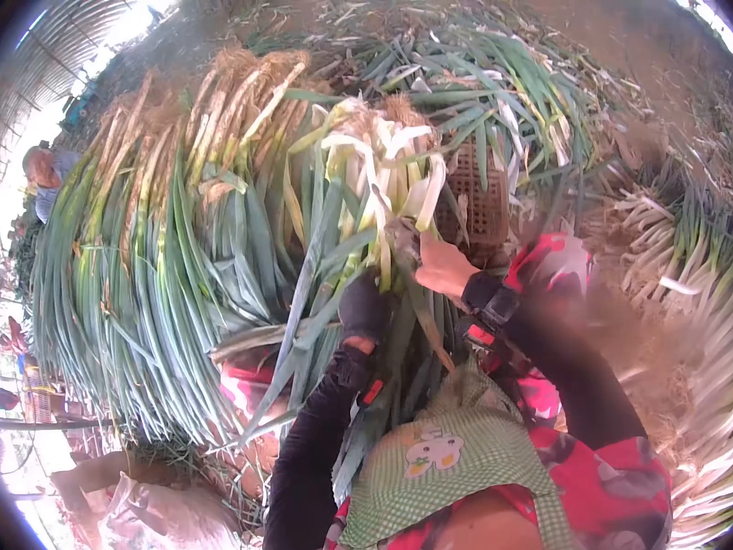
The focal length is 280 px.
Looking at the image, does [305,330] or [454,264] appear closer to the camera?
[454,264]

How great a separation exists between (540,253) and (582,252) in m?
0.07

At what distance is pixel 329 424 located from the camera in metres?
0.33

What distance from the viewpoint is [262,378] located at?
0.47m

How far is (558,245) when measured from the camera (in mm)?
359

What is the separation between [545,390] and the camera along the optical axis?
364 mm

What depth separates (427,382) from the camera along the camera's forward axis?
0.46 meters

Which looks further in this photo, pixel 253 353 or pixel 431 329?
pixel 253 353

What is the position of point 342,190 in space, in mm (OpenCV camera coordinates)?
(-52, -179, 583)

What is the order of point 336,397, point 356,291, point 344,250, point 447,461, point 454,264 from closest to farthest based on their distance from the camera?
point 447,461
point 336,397
point 454,264
point 356,291
point 344,250

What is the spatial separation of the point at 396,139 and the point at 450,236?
253 millimetres

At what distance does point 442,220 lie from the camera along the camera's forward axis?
62.7 cm

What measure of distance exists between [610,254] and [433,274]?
27.30 inches

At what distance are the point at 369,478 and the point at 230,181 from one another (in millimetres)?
610

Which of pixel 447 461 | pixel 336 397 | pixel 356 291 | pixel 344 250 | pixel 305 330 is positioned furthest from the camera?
pixel 344 250

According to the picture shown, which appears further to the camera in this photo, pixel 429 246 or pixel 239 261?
pixel 239 261

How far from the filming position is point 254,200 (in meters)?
0.57

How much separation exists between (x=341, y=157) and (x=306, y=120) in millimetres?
233

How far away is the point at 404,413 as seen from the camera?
1.425 feet

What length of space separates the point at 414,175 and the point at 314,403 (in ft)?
1.67

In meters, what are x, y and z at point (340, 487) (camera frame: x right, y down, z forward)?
(-0.045, 0.328, 0.345)

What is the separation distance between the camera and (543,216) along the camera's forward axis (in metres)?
0.84

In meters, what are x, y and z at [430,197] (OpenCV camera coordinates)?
(0.132, -0.161, 0.562)
